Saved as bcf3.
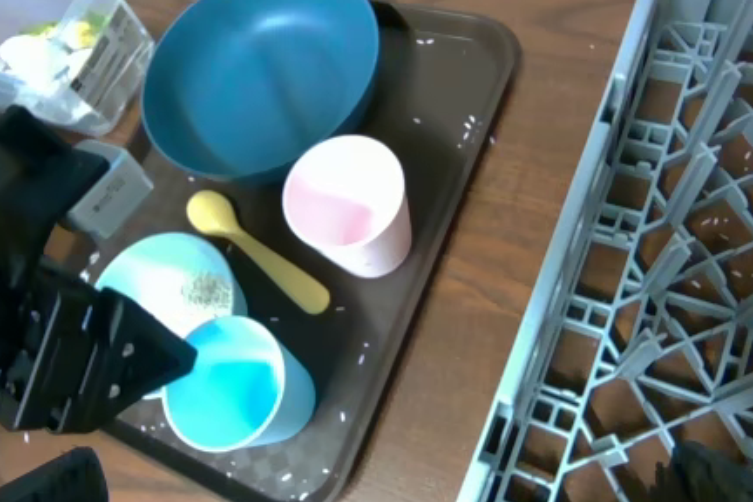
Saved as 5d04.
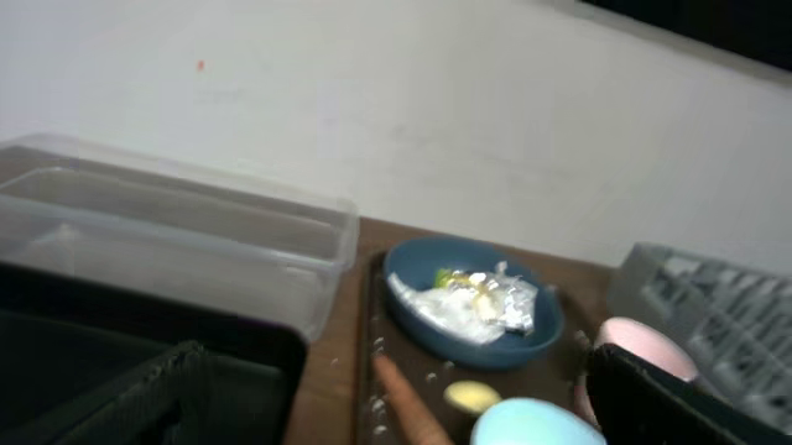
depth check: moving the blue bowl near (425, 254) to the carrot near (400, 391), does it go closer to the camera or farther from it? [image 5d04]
Closer.
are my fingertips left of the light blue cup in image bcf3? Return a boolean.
False
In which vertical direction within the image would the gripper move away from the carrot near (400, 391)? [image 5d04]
Up.
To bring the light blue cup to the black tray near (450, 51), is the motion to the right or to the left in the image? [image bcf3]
Right.
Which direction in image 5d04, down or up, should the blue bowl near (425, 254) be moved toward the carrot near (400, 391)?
Down.
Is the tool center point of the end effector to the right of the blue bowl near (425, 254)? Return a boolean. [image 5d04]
False
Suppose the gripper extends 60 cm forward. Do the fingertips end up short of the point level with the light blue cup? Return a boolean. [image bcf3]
False
